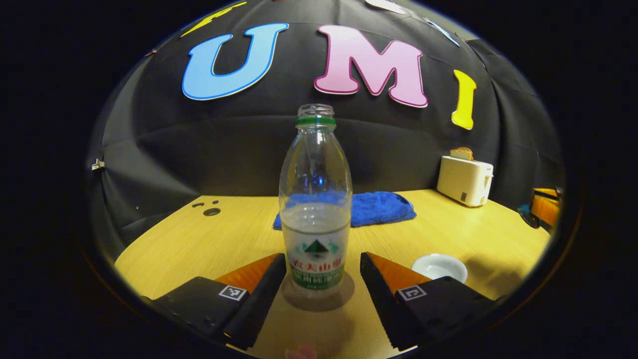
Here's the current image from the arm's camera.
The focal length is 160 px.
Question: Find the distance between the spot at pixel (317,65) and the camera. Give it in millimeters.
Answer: Approximately 290 mm.

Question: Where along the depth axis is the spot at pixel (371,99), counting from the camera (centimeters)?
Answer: Approximately 34.6 cm.

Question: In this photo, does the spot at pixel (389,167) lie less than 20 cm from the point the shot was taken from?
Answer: Nope.

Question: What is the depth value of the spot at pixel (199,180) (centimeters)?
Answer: Approximately 41.4 cm.

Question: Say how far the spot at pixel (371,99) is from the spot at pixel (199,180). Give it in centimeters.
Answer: Approximately 58.0 cm.

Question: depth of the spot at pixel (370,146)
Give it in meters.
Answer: Approximately 0.413 m.

